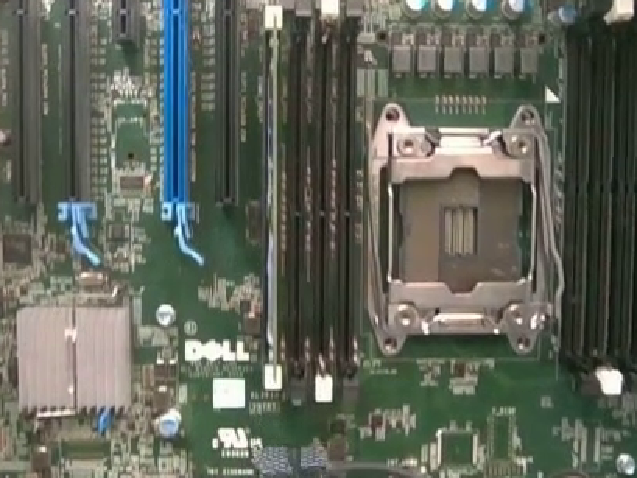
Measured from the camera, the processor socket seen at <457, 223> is 25.9cm away.
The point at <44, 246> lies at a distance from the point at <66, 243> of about 0.9cm.
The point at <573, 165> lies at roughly 26.2cm from the camera.
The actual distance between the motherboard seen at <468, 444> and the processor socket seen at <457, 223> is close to 9.4cm.
